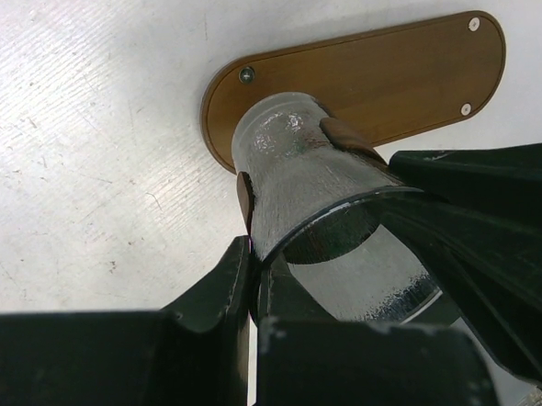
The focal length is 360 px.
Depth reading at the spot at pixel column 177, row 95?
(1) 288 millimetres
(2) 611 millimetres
1
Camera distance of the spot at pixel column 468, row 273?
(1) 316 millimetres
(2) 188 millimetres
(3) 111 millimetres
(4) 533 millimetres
3
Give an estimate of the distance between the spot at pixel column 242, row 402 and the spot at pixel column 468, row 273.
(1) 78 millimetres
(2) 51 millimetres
1
